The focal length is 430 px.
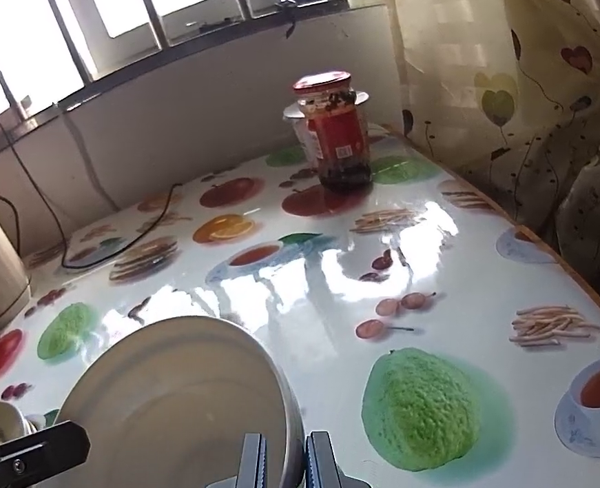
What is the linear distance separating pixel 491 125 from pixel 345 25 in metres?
0.289

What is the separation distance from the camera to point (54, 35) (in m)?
0.570

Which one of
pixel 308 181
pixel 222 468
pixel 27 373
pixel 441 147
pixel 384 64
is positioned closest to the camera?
pixel 222 468

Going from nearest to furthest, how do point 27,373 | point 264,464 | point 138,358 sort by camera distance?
point 264,464 < point 138,358 < point 27,373

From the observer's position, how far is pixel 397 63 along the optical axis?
59.2 cm

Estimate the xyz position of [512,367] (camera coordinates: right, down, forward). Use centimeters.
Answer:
(13.7, 7.3, 23.8)

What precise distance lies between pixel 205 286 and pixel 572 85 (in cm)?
56.6

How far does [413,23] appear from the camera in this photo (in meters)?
0.540

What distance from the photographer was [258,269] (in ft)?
1.329

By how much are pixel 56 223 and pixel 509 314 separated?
0.728m

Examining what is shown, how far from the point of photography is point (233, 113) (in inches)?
26.63

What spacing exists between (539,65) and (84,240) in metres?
0.744

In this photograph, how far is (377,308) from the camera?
1.043 ft

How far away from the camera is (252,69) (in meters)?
0.649

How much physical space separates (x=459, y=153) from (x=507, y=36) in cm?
19.6

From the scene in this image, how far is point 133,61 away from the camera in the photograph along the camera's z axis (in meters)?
0.638

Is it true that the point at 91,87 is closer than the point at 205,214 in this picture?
No

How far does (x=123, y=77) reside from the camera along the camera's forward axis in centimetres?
61.7

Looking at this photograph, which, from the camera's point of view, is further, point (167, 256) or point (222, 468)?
point (167, 256)

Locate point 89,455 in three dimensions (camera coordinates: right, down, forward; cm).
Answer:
(-8.9, 8.5, 14.6)

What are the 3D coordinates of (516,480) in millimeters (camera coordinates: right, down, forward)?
(118, 117, 177)

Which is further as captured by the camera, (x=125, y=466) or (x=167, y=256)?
(x=167, y=256)

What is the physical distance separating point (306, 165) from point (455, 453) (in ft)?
1.547
